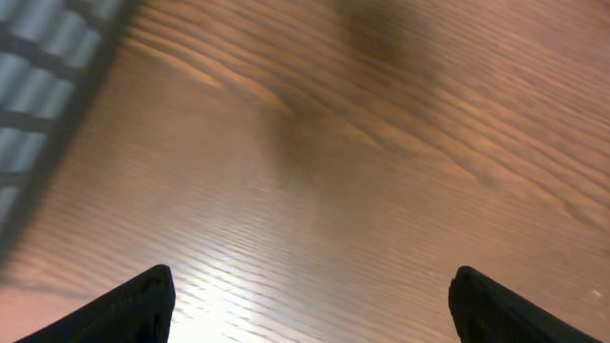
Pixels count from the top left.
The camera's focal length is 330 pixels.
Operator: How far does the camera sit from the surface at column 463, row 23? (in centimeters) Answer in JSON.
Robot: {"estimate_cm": 27.9}
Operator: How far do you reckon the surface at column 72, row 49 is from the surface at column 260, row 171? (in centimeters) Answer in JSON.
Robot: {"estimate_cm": 14.2}
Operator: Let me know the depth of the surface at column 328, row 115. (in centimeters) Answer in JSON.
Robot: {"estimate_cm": 26.7}
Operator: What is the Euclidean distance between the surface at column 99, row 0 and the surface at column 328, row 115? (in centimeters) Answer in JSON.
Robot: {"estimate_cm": 17.0}
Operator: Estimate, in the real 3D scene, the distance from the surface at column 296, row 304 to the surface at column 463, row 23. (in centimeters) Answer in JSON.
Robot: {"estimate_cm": 27.2}
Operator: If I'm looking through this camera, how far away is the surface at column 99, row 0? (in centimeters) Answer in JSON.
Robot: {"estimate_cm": 20.0}
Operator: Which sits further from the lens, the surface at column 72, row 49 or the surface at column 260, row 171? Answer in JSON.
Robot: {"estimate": "surface at column 260, row 171"}
